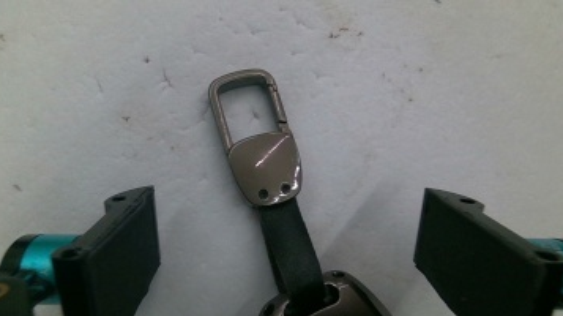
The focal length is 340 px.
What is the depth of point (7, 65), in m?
0.104
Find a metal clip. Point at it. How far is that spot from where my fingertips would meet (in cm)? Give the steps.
Where the fingertips would meet: pixel (283, 212), depth: about 11.4 cm
Metal clip: pixel (264, 157), depth: about 9.9 cm
Ahead = object depth - fingertip depth = 9.9 - 11.4 = -1.5 cm
Right of the fingertips: about -0.7 cm
Down from the fingertips: about -1.7 cm
Distance = sqrt(ahead^2 + right^2 + down^2) = sqrt((-1.5)^2 + (-0.7)^2 + (-1.7)^2) = 2.4 cm
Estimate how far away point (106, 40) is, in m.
0.108
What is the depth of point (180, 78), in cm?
10.8
